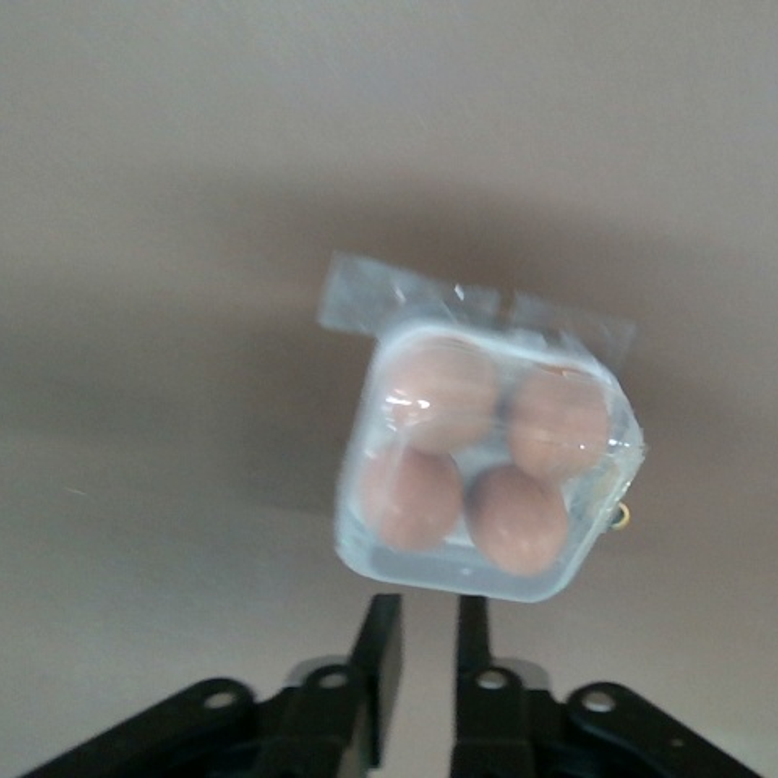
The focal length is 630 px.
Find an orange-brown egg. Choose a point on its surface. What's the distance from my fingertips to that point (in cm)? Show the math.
Where the fingertips would meet: pixel (429, 633), depth ~ 16.4 cm
Orange-brown egg: pixel (558, 430), depth ~ 22.4 cm
Ahead = object depth - fingertip depth = 22.4 - 16.4 = 6.0 cm
Right of the fingertips ~ 4.2 cm
Down from the fingertips ~ -5.0 cm
Distance = sqrt(ahead**2 + right**2 + down**2) = sqrt(6.0**2 + 4.2**2 + (-5.0)**2) = 8.9 cm
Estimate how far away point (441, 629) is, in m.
0.335
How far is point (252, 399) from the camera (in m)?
0.263
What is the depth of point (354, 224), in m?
0.235
